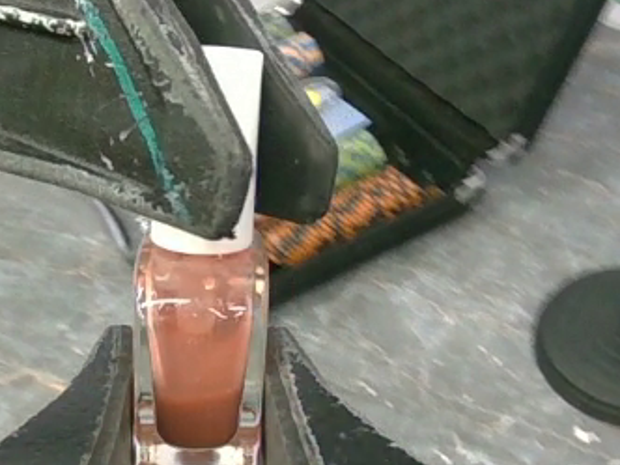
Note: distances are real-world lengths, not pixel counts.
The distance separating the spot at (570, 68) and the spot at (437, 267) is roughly 15.3 centimeters.
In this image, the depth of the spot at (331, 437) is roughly 9.4 centimeters.
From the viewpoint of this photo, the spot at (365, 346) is 51.8 centimeters away.
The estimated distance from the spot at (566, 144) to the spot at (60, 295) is 39.4 centimeters.
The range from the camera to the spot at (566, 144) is 63.2 centimeters.
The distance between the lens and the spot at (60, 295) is 57.8 centimeters.
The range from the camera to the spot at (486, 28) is 58.5 centimeters.
